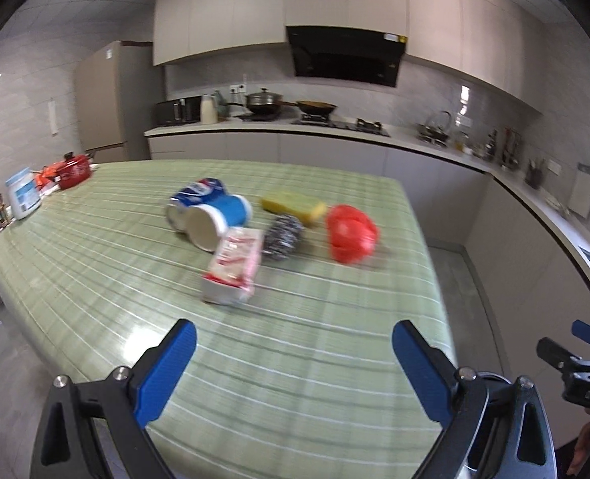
[request] Which of the crushed blue can near (196, 196) and the steel scourer near (284, 236) is the camera farther from?
Options: the steel scourer | the crushed blue can
[reply] the crushed blue can
[request] What is the depth value of the yellow sponge near (294, 206)?
Options: 404 mm | 1271 mm | 716 mm
[reply] 404 mm
[request] Which one is more in the foreground, the crumpled red plastic bag near (350, 234) or the green striped table near (258, 364)?
Options: the crumpled red plastic bag | the green striped table
[reply] the green striped table
[request] Out of the spot at pixel (259, 297) and the spot at pixel (235, 394), which one is the farther away?
Options: the spot at pixel (259, 297) | the spot at pixel (235, 394)
[reply] the spot at pixel (259, 297)
[request] Please report the distance between the lens and the blue-and-white paper cup near (218, 222).
Options: 301 mm | 649 mm | 1402 mm | 139 mm
[reply] 301 mm
